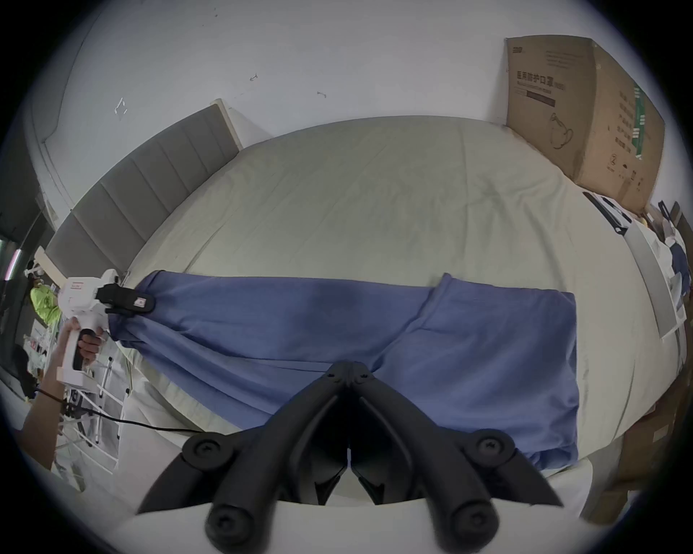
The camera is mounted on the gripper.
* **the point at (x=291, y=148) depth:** 26.5 inches
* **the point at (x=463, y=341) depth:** 6.6 inches
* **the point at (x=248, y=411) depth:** 6.8 inches
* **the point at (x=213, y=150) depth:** 32.3 inches
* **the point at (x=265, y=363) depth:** 8.2 inches
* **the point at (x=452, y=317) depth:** 7.3 inches
